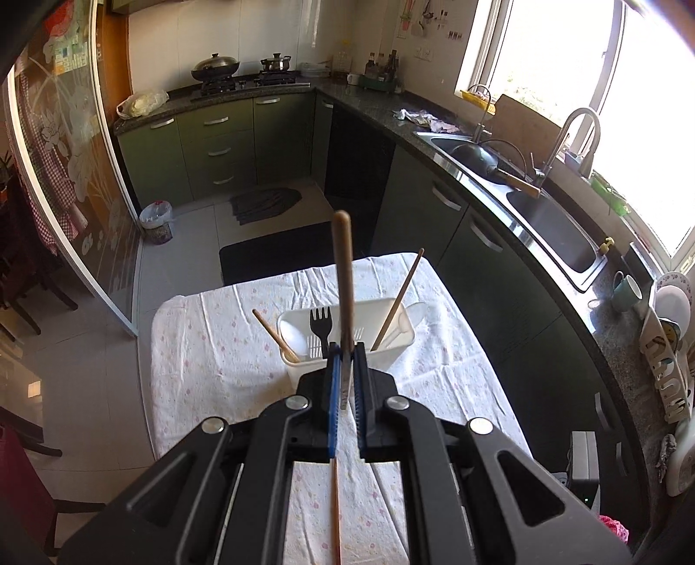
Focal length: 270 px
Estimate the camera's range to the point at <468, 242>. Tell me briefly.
About 29.3 inches from the camera.
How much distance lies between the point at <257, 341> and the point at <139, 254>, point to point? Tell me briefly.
Roughly 59.7 inches.
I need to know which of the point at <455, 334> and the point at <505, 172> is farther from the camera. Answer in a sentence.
I'd go with the point at <505, 172>.
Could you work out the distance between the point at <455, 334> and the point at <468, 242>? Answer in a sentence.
I'd say 15.2 inches.
